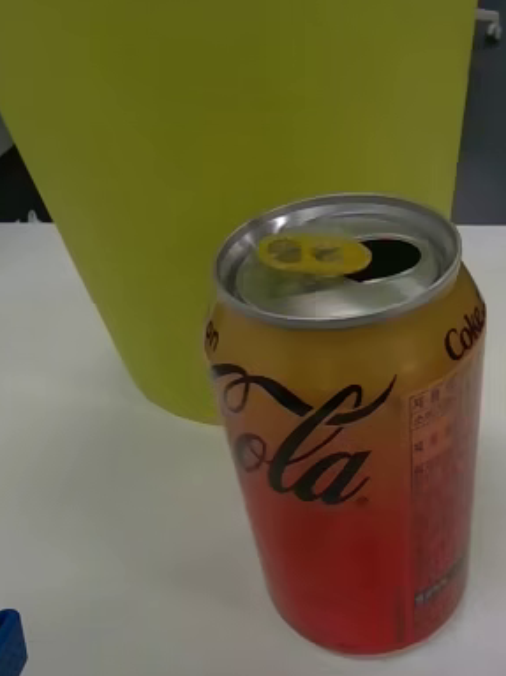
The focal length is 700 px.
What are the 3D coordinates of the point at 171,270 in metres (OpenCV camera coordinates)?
(-0.028, -0.023, 0.250)

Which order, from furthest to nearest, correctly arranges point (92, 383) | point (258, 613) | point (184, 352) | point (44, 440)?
point (92, 383) → point (44, 440) → point (184, 352) → point (258, 613)

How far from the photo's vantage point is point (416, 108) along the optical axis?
233mm

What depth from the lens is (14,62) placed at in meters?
0.222

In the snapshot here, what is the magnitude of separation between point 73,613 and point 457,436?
0.484ft

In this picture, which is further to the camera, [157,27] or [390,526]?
[157,27]

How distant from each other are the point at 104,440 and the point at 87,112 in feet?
0.465

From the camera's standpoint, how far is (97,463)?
0.955 ft

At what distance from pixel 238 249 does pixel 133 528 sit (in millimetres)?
140

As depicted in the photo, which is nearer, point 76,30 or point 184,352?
point 76,30

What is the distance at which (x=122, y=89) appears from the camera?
8.24 inches

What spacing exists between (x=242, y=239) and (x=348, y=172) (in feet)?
0.268

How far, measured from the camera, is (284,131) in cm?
21.5

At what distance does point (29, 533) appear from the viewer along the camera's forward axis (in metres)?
0.263

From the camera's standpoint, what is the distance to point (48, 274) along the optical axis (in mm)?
443

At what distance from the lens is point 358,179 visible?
0.761 ft

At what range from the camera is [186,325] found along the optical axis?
0.874 feet

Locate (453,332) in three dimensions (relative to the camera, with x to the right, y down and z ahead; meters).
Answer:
(0.041, -0.001, 0.140)

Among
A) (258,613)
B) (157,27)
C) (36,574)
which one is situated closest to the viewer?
(157,27)

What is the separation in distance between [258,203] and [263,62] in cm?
4.3

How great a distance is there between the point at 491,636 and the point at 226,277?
13.4 centimetres

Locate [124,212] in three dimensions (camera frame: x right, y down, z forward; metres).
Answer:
(-0.043, -0.041, 0.240)

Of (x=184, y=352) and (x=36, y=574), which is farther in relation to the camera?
(x=184, y=352)
